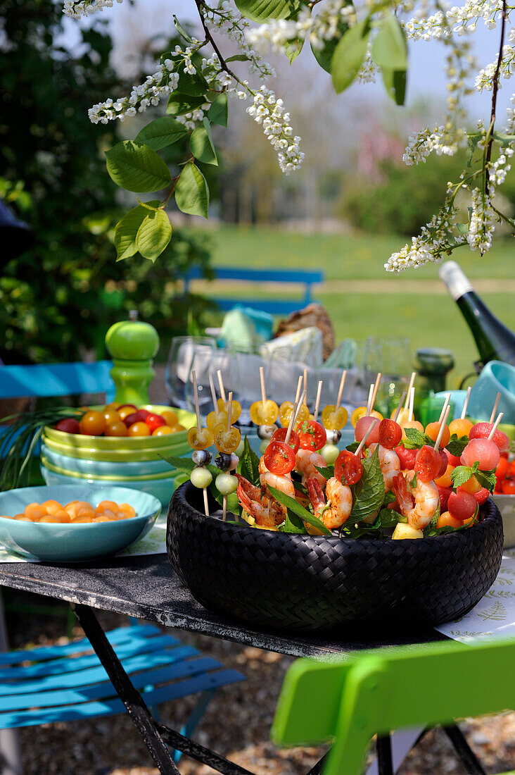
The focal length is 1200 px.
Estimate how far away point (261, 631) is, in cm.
110.2
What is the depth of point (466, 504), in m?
1.123
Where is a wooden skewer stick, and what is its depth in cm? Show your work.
Location: (196, 398)
Opposite edges: (193, 369), (199, 430)
Span in pixels = √((199 − 193)² + (430 − 369)²) = 61 px
True span ≈ 5.9 cm
Distance = focal length × true span / span in pixels = 1200 × 5.9 / 61 = 116.1 cm
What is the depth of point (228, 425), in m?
1.188
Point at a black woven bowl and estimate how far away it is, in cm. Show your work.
Location: (329, 573)
Opposite edges: (169, 559), (492, 582)
Span in pixels = √((492 − 169)² + (582 − 559)²) = 324 px
True span ≈ 29.2 cm
Distance = focal length × true span / span in pixels = 1200 × 29.2 / 324 = 108.1 cm
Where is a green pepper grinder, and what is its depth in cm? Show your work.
Location: (132, 358)
Opposite edges: (132, 310), (132, 403)
Span in pixels = 403 − 310 = 93 px
True span ≈ 13.5 cm
Distance = focal length × true span / span in pixels = 1200 × 13.5 / 93 = 174.2 cm
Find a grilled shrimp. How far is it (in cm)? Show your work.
Location: (416, 499)
Opposite edges: (402, 471), (428, 524)
Span in pixels = √((428 − 402)² + (524 − 471)²) = 59 px
True span ≈ 5.5 cm
Distance = focal length × true span / span in pixels = 1200 × 5.5 / 59 = 111.9 cm
